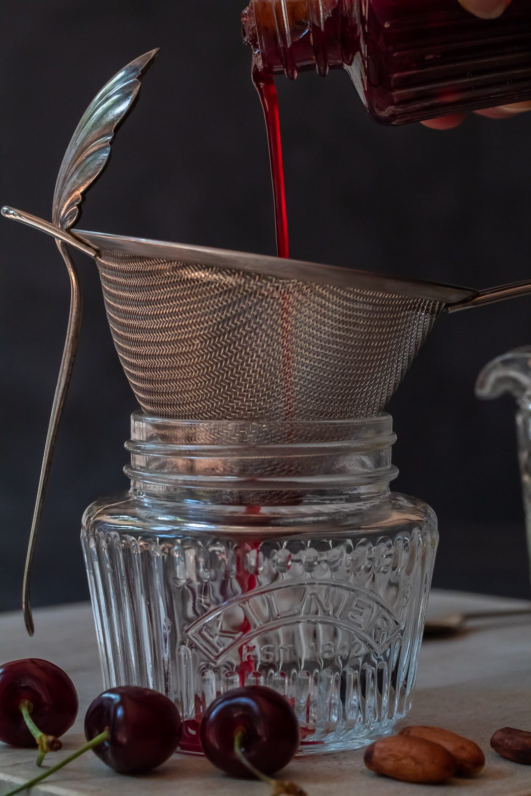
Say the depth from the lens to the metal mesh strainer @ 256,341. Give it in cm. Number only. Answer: 40.3
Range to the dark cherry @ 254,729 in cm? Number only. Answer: 35.9
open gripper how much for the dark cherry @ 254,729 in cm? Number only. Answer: 2.2
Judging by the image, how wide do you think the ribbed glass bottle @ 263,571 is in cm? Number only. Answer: 8.7
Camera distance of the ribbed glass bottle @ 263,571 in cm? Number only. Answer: 39.6
